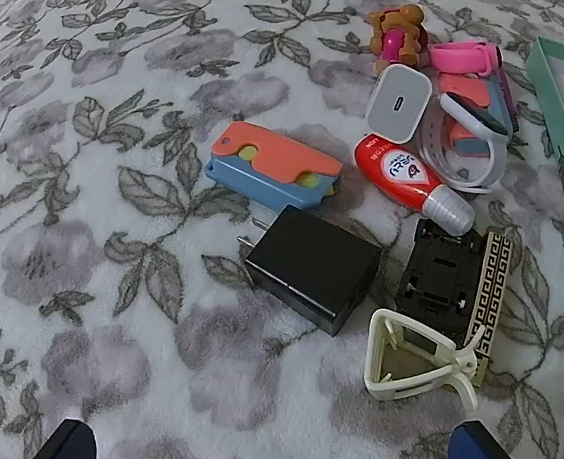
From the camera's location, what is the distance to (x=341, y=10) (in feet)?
1.01

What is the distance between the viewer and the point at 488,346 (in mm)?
161

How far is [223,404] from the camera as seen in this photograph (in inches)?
6.80

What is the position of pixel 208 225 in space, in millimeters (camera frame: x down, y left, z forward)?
(-3, 38, 217)

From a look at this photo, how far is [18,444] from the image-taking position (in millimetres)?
165

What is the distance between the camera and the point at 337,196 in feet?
0.72

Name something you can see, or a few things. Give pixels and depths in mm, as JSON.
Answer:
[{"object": "orange-blue case", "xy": [272, 166], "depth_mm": 211}, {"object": "black-and-gold block", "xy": [459, 280], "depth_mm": 173}, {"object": "white charger", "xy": [399, 103], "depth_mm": 204}, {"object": "black charger", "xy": [314, 270], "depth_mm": 177}, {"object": "red tube", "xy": [408, 175], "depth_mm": 200}, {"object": "cream clip", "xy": [414, 358], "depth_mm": 160}]

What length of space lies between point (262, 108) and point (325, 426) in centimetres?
18.7

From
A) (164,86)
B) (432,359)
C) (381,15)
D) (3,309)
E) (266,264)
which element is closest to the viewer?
(432,359)

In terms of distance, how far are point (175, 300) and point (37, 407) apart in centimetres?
9.5

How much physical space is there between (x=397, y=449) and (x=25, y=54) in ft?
1.45

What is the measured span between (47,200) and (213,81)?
0.13 m

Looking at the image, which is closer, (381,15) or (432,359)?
(432,359)

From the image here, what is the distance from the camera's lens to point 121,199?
23.0cm

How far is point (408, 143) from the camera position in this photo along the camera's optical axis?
22.0cm

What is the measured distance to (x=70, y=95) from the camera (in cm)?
28.4

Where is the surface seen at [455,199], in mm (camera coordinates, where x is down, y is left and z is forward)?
(-17, -83, 188)
